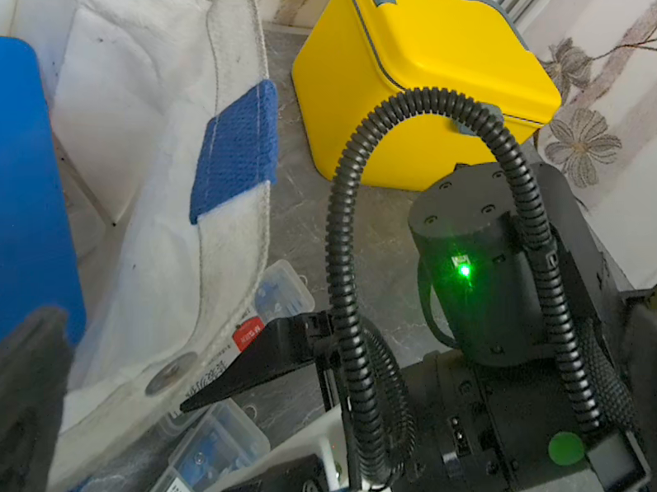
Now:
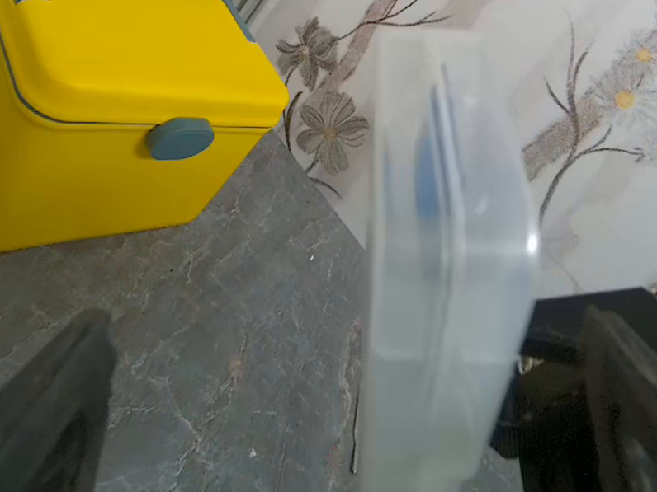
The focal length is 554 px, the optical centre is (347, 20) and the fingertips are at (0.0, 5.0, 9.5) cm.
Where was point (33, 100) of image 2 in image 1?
[394, 74]
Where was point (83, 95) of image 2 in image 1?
[426, 74]
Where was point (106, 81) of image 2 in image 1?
[439, 66]
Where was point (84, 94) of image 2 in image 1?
[427, 74]
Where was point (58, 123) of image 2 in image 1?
[410, 93]
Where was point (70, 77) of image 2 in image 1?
[417, 60]
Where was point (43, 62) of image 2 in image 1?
[400, 48]
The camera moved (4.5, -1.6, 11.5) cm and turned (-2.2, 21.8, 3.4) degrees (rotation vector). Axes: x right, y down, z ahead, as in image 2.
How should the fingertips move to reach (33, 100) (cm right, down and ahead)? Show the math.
Match in image 1: (394, 74)
Lens distortion: small
Without the rotation = (394, 74) rotated by (2.2, -21.8, -3.4) degrees = (181, 58)
Parallax in x = 181 − 33 = 148 px
Pixels from centre = 181 − 347 = -166 px
Depth = (focal length × move right − pixels from centre × move ahead) / parallax = (554 × 4.5 − (-166) × 11.5) / 148 = (2493 − (-1909)) / 148 = 4402 / 148 = 29.7 cm
Right of the camera ≈ -16.9 cm
Down from the camera ≈ 4.0 cm
Offset = (right, down, depth) − fingertips = (-16.9, 4.0, 29.7) − (0.0, 5.0, 9.5) = (-16.9, -1.0, 20.2) cm
Is that point where the fingertips would close? no
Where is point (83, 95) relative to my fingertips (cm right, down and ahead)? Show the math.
Match in image 1: (426, 74)
Lens distortion: small
Without the rotation = (426, 74) rotated by (2.2, -21.8, -3.4) degrees = (215, 55)
Parallax in x = 215 − 83 = 132 px
Pixels from centre = 215 − 347 = -132 px
Depth = (focal length × move right − pixels from centre × move ahead) / parallax = (554 × 4.5 − (-132) × 11.5) / 132 = (2493 − (-1518)) / 132 = 4011 / 132 = 30.4 cm
Right of the camera ≈ -14.5 cm
Down from the camera ≈ 3.8 cm
Offset = (right, down, depth) − fingertips = (-14.5, 3.8, 30.4) − (0.0, 5.0, 9.5) = (-14.5, -1.2, 20.9) cm
Is that point where the fingertips would close? no
